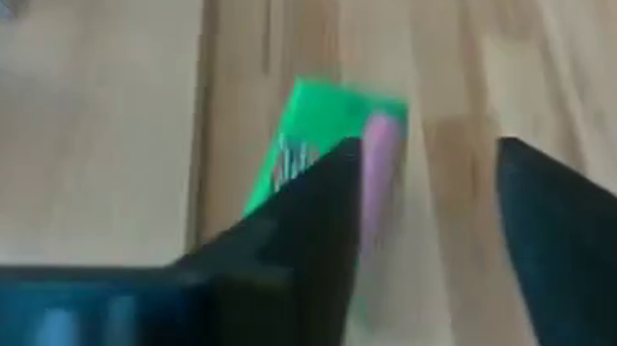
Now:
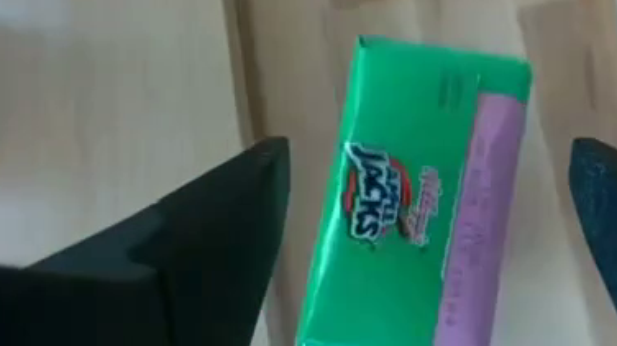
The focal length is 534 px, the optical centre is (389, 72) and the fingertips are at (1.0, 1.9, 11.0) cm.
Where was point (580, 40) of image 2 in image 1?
[469, 150]
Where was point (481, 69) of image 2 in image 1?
[380, 102]
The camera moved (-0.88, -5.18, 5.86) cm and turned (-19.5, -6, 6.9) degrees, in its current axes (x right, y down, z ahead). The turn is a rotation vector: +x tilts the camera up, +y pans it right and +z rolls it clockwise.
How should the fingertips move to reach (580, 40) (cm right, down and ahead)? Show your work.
In image 1: (469, 150)
Lens distortion: small
With the camera's turn undone = (469, 150) rotated by (19.5, 6, -6.9) degrees = (527, -48)
Shift in y = -48 - 40 = -88 px
Pixels from centre = -48 - 72 = -120 px
Depth = (focal length * move down - pixels from centre * move ahead) / shift = (534 * (-5.18) - (-120) * 5.86) / (-88) = (-2766.12 - (-703.2)) / (-88) = -2062.92 / (-88) = 23.4 cm
Right of the camera = (x - centre x) * depth / focal length = (580 - 389) * 23.4 / 534 = 8.4 cm
Down from the camera = (y - centre y) * depth / focal length = (40 - 72) * 23.4 / 534 = -1.4 cm
Offset = (right, down, depth) - fingertips = (8.4, -1.4, 23.4) - (1.0, 1.9, 11.0) = (7.4, -3.3, 12.4) cm
Between the fingers? no
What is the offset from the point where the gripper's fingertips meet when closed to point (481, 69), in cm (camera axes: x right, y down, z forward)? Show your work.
In image 1: (380, 102)
Lens distortion: small
With the camera's turn undone = (380, 102) rotated by (19.5, 6, -6.9) degrees = (430, -87)
Shift in y = -87 - 69 = -156 px
Pixels from centre = -87 - 72 = -159 px
Depth = (focal length * move down - pixels from centre * move ahead) / shift = (534 * (-5.18) - (-159) * 5.86) / (-156) = (-2766.12 - (-931.74)) / (-156) = -1834.38 / (-156) = 11.8 cm
Right of the camera = (x - centre x) * depth / focal length = (481 - 389) * 11.8 / 534 = 2.0 cm
Down from the camera = (y - centre y) * depth / focal length = (69 - 72) * 11.8 / 534 = -0.1 cm
Offset = (right, down, depth) - fingertips = (2.0, -0.1, 11.8) - (1.0, 1.9, 11.0) = (1.0, -2.0, 0.8) cm
Between the fingers? maybe
